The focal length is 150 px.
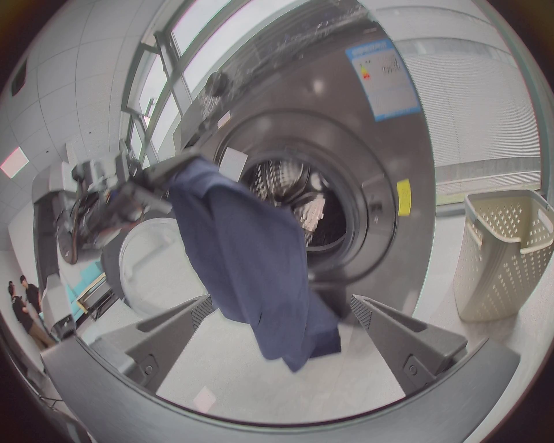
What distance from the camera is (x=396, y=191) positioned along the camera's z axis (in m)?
0.19

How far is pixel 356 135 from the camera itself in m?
0.18

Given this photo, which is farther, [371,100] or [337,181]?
[337,181]

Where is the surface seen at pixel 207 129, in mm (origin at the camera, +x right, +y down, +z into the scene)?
(-166, -215, 298)

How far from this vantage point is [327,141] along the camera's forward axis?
0.21 meters

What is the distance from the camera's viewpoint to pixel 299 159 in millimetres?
244

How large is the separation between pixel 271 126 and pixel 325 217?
0.38 meters

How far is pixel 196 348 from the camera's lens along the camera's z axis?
21.43 inches

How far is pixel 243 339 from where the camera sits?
0.54 metres

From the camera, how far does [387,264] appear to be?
25.2 cm

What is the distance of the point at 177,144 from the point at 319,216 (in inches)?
22.49

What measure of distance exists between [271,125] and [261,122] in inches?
0.86

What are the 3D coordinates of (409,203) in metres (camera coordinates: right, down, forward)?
(0.200, -0.027, 0.182)

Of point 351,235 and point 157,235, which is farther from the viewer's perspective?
point 157,235

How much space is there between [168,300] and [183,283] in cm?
8.3

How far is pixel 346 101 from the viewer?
0.16 metres

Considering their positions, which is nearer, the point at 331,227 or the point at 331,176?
the point at 331,176
